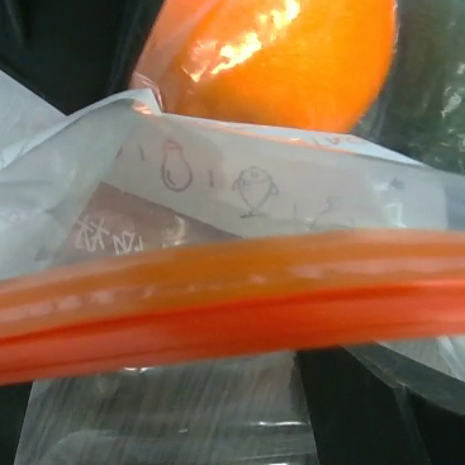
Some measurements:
Check the distance from my fingertips to the orange fruit at pixel [266, 37].
A) 80 mm
B) 157 mm
C) 21 mm
D) 41 mm
=> A
